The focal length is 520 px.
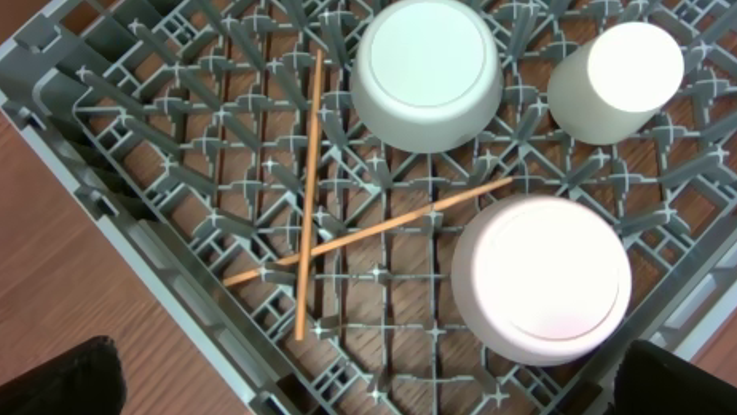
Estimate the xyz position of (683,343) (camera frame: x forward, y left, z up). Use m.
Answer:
(0.289, -0.174, -0.075)

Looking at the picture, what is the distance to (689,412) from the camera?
0.076m

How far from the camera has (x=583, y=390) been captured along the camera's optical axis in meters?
0.375

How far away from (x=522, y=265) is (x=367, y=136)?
0.568 feet

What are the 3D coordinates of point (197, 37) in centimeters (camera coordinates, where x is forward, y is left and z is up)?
(45.7, 15.4, 15.3)

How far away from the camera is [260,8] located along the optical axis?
0.467 metres

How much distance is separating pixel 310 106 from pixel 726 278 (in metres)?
0.324

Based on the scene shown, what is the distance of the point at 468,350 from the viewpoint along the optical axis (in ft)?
1.334

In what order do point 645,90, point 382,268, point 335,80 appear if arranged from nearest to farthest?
point 645,90 → point 382,268 → point 335,80

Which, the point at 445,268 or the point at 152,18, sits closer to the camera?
the point at 445,268

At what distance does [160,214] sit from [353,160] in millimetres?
170

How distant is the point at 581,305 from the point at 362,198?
0.189 meters

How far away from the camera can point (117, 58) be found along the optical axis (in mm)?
464

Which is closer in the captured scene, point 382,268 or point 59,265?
point 382,268

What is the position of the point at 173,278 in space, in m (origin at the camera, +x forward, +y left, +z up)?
(0.357, 0.134, -0.048)

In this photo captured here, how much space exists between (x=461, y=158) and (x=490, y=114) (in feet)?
0.178

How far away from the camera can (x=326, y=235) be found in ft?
1.388

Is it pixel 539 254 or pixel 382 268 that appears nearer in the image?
pixel 539 254

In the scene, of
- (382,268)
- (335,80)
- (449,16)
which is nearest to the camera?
(449,16)

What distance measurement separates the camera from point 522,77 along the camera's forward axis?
438 millimetres

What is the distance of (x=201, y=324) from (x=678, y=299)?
30.8cm

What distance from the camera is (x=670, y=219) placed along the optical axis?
1.326ft

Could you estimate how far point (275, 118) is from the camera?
45.2cm
